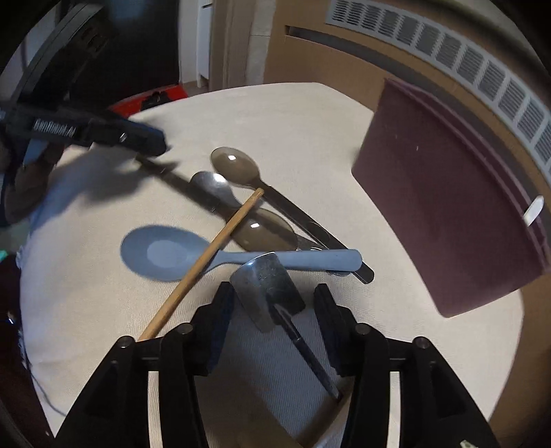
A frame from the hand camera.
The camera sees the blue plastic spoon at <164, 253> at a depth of 4.8 in.
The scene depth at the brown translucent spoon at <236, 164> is 6.8 in.
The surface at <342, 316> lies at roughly 3.4 in from the camera.
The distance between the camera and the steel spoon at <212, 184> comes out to 6.3 in.
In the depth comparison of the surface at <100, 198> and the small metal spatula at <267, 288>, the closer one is the small metal spatula at <267, 288>.
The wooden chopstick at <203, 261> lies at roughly 4.8 in from the camera.
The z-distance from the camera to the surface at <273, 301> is 4.6 in.
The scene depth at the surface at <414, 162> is 5.0 in.
